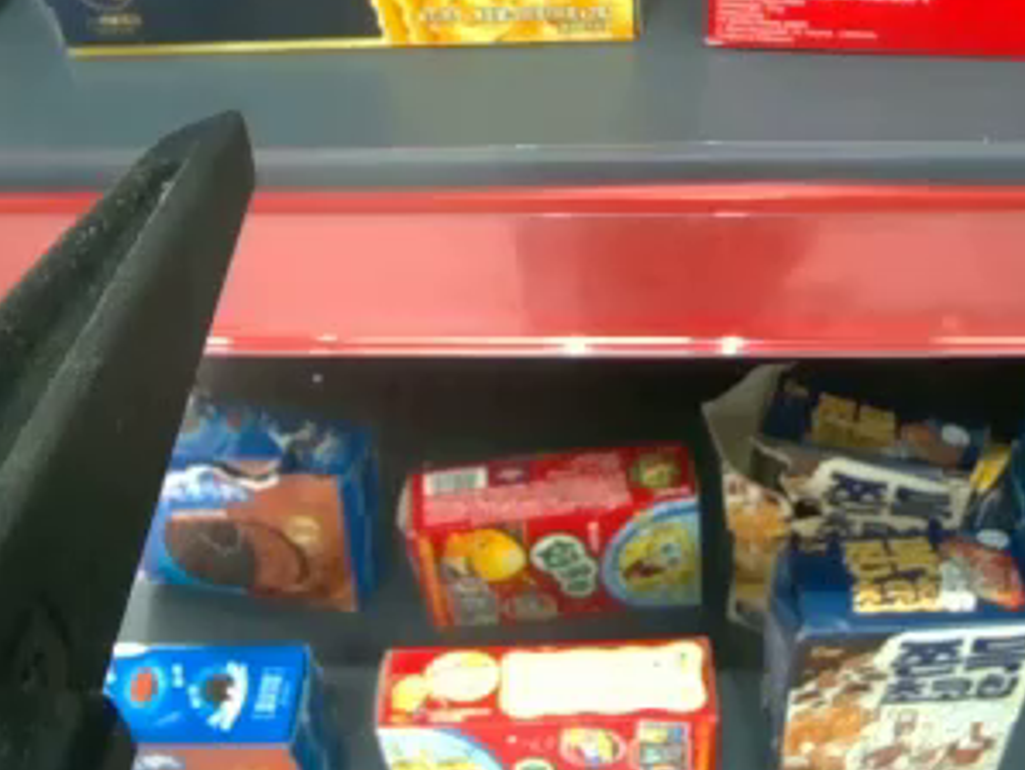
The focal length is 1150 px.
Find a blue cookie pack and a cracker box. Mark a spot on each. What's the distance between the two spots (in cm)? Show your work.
Blue cookie pack: pixel (221, 706), depth: about 50.8 cm
Cracker box: pixel (579, 723), depth: about 50.7 cm
Difference in the image plane: about 15.9 cm
Depth difference = 50.8 - 50.7 = 0.1 cm
Total distance = sqrt(difference in the image plane^2 + depth difference^2) = sqrt(15.9^2 + 0.1^2) = 15.9 cm
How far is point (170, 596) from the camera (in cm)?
63.9
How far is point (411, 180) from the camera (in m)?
0.276
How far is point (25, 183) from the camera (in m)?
0.282
